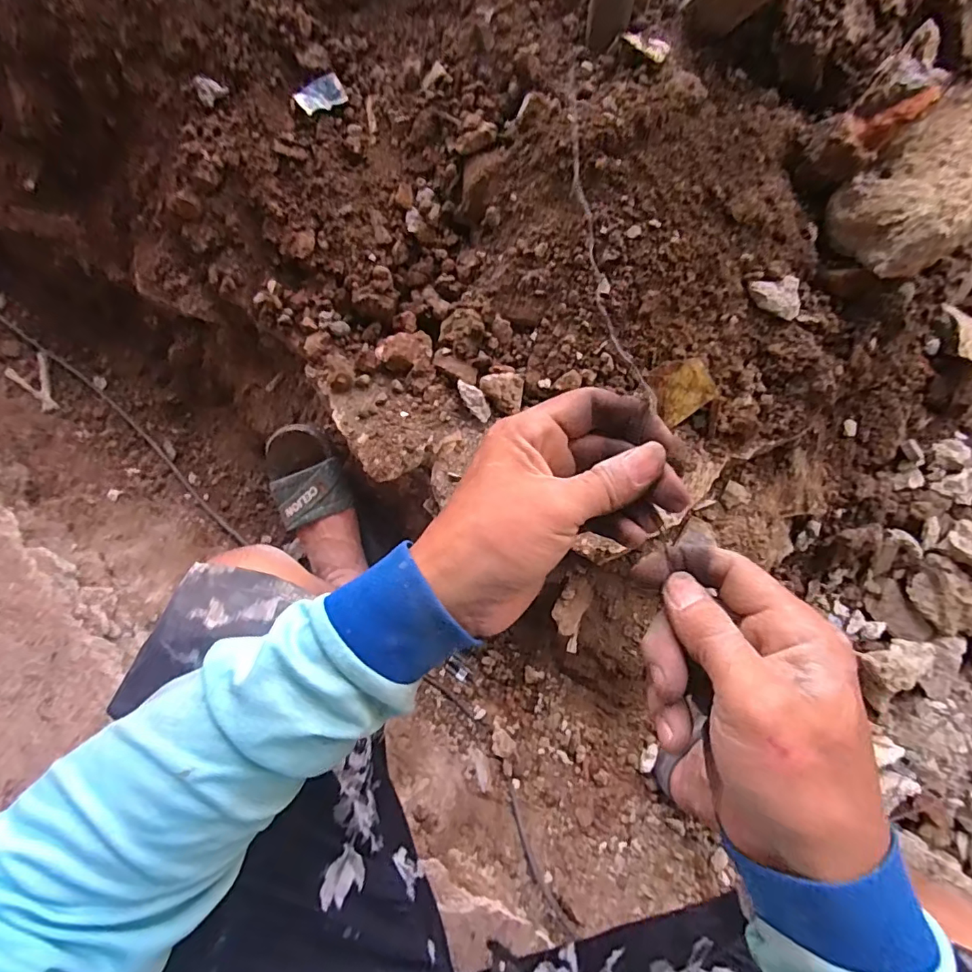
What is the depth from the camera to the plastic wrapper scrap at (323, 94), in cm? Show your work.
Edges: (298, 106), (342, 84)
Actual size across the view ~ 5.9 cm
Apparent size = sqrt((342 - 298)**2 + (106 - 84)**2) = 49 px
Focal length ~ 510 px
Distance = focal length * actual size / apparent size = 510 * 5.9 / 49 = 61.4 cm
